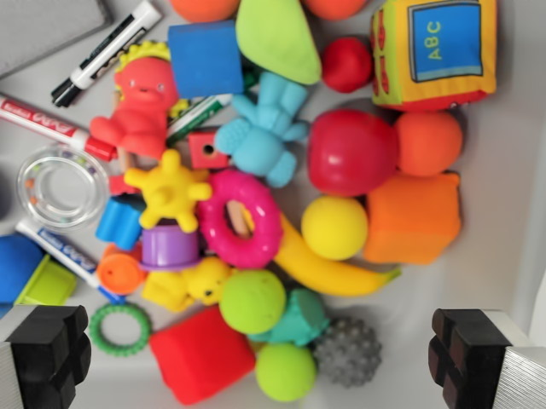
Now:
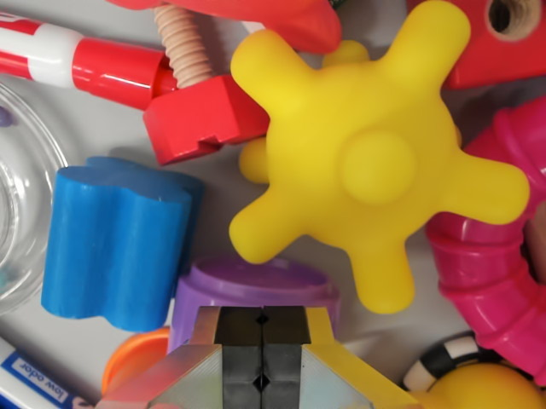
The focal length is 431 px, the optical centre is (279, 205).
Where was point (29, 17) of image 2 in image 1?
[70, 125]
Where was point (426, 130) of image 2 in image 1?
[178, 181]
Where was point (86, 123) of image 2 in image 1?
[85, 160]
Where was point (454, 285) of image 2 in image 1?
[204, 228]
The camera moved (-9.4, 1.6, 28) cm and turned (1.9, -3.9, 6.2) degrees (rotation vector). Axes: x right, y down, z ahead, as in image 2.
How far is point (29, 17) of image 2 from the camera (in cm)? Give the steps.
Same point in image 1: (70, 125)
Lens distortion: small
Corrected for the turn = (70, 125) rotated by (-1.9, 3.9, -6.2) degrees = (100, 162)
Shift in y = 162 - 17 = 145 px
Pixels from centre = 162 - 205 = -43 px
Depth = (focal length * move down - pixels from centre * move ahead) / shift = (431 * 1.6 - (-43) * 28) / 145 = (689.6 - (-1204)) / 145 = 1893.6 / 145 = 13.1 cm
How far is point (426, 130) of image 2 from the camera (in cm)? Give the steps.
Same point in image 1: (178, 181)
Lens distortion: small
Corrected for the turn = (178, 181) rotated by (-1.9, 3.9, -6.2) degrees = (207, 205)
Shift in x = 207 - 426 = -219 px
Pixels from centre = 207 - 279 = -72 px
Depth = (focal length * move right - pixels from centre * move ahead) / shift = (431 * (-9.4) - (-72) * 28) / (-219) = (-4051.4 - (-2016)) / (-219) = -2035.4 / (-219) = 9.3 cm
